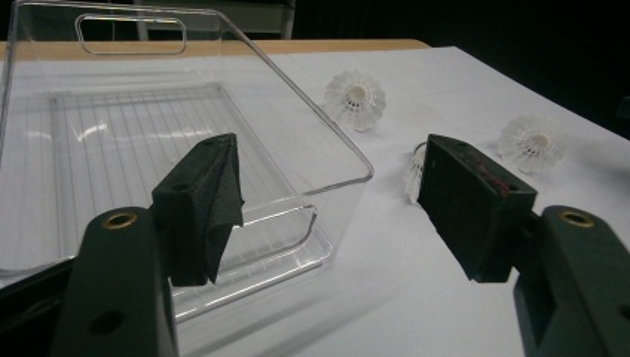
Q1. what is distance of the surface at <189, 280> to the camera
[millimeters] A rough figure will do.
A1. 81 millimetres

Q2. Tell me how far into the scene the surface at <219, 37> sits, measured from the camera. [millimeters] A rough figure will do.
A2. 326 millimetres

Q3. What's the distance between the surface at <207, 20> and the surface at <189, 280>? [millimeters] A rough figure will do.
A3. 298 millimetres

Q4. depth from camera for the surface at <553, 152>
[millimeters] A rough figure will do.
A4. 339 millimetres

